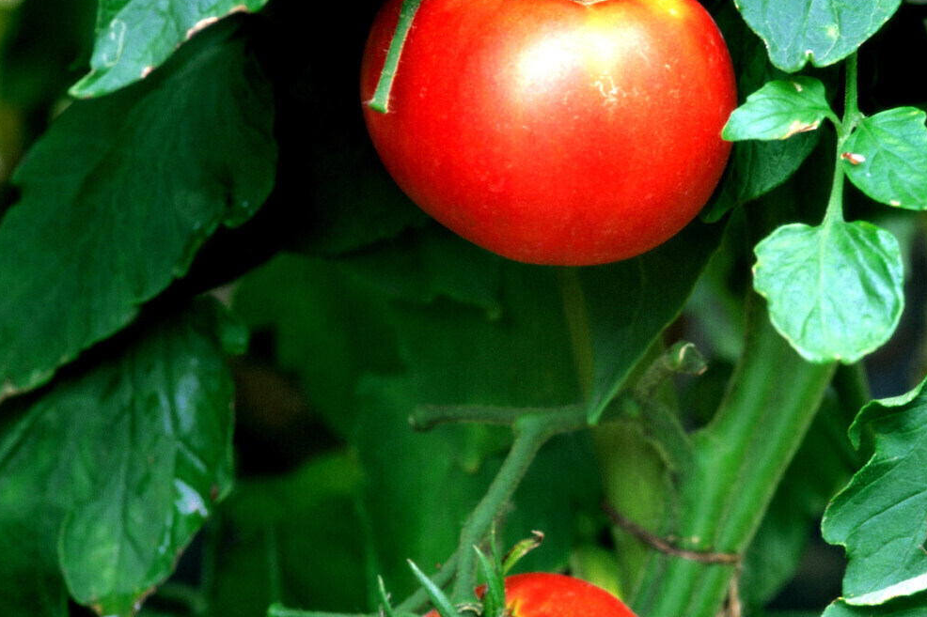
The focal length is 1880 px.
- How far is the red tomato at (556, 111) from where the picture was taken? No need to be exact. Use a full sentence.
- The camera sees the red tomato at (556, 111) at a depth of 36 cm.
